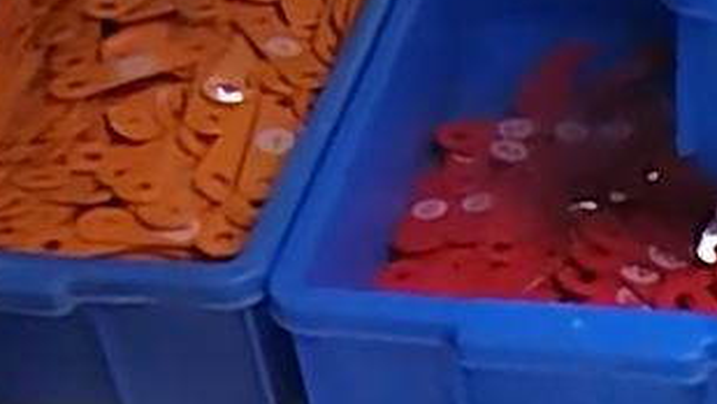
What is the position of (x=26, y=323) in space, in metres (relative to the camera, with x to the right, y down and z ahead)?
(-0.132, 0.049, 0.536)

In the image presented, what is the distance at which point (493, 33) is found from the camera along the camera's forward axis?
2.648ft

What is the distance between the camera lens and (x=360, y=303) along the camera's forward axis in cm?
49.0

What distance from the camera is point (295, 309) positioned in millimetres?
504

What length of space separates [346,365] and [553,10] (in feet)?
1.23

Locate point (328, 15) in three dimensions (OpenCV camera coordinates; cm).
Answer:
(-1.5, -9.7, 68.2)

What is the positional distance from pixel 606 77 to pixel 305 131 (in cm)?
22.0

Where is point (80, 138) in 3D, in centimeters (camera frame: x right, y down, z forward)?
(-13.2, -3.1, 63.7)

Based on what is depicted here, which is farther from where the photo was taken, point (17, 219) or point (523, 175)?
point (523, 175)

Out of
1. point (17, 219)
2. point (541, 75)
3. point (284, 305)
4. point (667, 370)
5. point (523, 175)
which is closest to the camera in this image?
point (667, 370)

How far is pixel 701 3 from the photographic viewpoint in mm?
455

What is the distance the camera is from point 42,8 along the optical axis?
0.73m

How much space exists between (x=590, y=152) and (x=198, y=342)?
0.26m

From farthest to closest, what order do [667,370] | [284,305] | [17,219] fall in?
[17,219], [284,305], [667,370]

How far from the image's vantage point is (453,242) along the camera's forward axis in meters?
0.62

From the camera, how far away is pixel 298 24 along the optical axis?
2.280 feet

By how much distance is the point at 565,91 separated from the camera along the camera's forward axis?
0.74 metres

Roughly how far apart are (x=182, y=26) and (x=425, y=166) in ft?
0.50

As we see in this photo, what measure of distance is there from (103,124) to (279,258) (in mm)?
169

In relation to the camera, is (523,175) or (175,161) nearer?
(175,161)

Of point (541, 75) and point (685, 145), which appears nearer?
point (685, 145)

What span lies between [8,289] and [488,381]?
0.19 meters

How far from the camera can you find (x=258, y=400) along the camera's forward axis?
1.807ft
